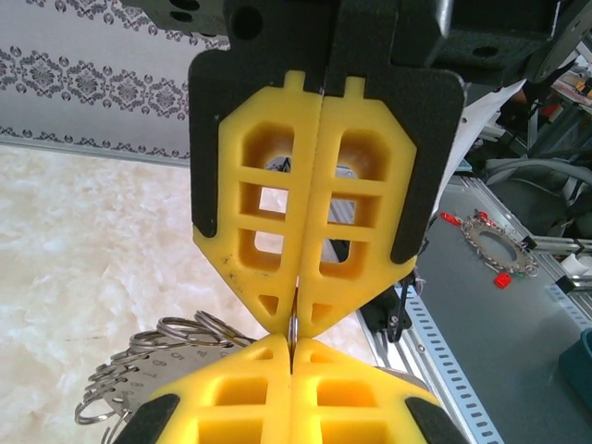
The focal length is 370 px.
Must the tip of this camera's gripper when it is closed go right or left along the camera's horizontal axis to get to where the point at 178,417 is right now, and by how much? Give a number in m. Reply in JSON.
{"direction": "left", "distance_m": 0.019}

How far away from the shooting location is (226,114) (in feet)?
0.233

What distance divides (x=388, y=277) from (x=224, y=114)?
0.049m

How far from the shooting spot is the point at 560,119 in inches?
128.08

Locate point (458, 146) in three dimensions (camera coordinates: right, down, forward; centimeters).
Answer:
(16.3, -7.6, 34.9)

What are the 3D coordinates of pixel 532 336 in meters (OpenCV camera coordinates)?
(0.401, 0.184, 0.595)

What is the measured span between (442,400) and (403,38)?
0.490 metres

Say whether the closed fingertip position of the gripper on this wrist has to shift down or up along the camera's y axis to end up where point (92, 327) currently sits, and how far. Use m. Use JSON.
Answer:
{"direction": "down", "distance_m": 0.072}

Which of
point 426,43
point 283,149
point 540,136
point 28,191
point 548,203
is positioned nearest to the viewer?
point 426,43

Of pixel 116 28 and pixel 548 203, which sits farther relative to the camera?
pixel 548 203

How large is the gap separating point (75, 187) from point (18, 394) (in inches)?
11.17

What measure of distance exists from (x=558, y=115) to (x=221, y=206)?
420.1cm

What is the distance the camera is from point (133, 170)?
56.9 cm

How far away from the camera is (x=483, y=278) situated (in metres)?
0.668

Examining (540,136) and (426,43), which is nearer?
(426,43)

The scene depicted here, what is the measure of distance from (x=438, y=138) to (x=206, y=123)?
0.045 m

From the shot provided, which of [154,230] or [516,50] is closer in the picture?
[516,50]

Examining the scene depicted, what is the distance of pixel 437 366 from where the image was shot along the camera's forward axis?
0.484 metres

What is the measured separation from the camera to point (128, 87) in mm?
590

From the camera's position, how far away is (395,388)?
0.067 meters

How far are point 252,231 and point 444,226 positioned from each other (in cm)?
74.7

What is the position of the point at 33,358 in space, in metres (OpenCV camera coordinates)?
(-0.238, 0.124, 0.335)

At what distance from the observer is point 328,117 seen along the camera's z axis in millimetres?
69

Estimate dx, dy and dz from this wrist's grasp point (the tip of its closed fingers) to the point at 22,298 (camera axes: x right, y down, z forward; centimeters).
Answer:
(-27.6, 4.1, 27.7)

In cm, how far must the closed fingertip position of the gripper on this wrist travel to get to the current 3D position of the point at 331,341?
38.4

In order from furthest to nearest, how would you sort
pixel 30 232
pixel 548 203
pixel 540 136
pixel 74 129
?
1. pixel 540 136
2. pixel 548 203
3. pixel 74 129
4. pixel 30 232

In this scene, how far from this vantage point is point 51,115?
0.591 m
